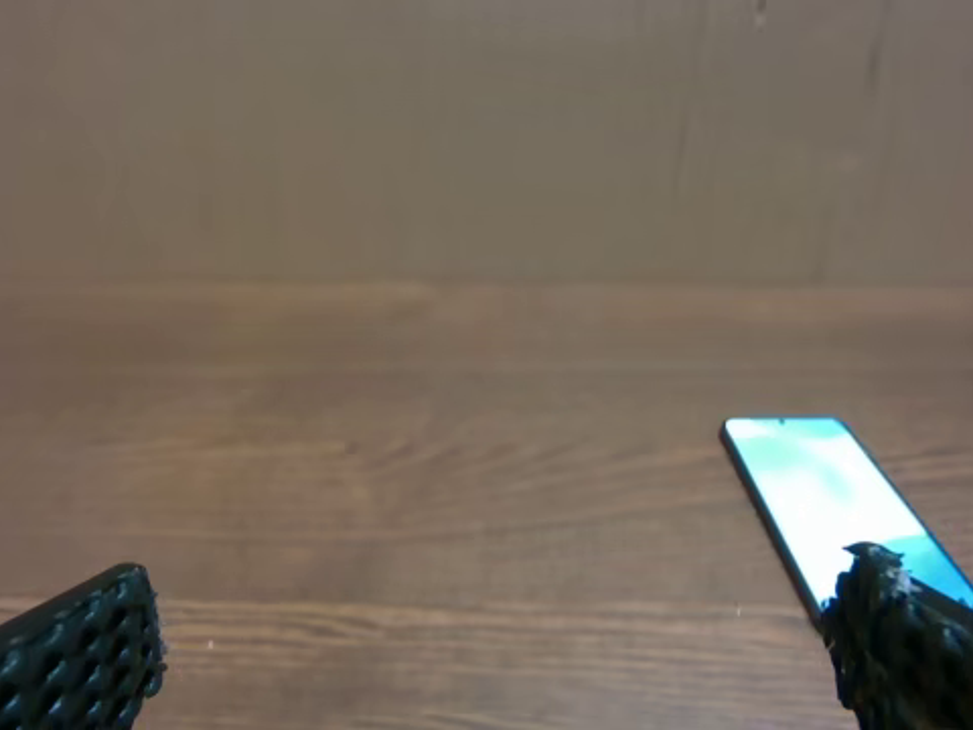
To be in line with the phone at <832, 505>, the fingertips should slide 19 cm to the right.
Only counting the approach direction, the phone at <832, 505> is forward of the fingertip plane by 21 cm.
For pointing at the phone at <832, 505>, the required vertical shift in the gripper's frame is down.
